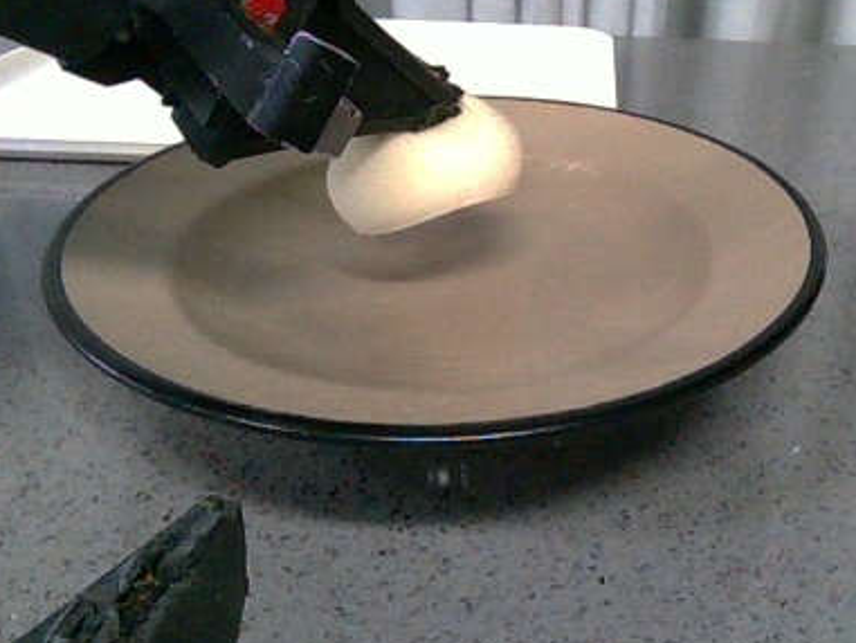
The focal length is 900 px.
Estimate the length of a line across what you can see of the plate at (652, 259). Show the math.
True size ≈ 20.3 cm
Edges: (66, 334), (815, 223)
Size in the image = sqrt((815 - 66)^2 + (334 - 223)^2) = 757 px
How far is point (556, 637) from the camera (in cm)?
19.5
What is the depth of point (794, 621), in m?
0.20
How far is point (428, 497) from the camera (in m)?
0.23
